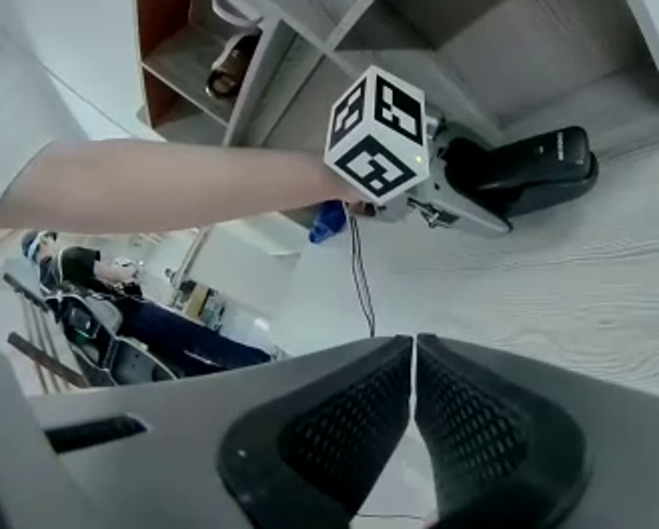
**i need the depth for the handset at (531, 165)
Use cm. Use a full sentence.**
The distance from the camera to the handset at (531, 165) is 20.5 centimeters.

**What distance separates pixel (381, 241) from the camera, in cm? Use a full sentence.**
Looking through the camera, pixel (381, 241) is about 56.3 centimeters away.

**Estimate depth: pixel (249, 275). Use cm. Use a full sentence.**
Measured from the camera, pixel (249, 275) is 165.1 centimeters away.

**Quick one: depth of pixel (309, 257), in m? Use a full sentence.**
Pixel (309, 257) appears at a camera distance of 0.890 meters.

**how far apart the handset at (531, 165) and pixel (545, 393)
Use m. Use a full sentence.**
The straight-line distance between the handset at (531, 165) and pixel (545, 393) is 0.215 meters.

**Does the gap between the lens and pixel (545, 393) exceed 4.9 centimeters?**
Yep

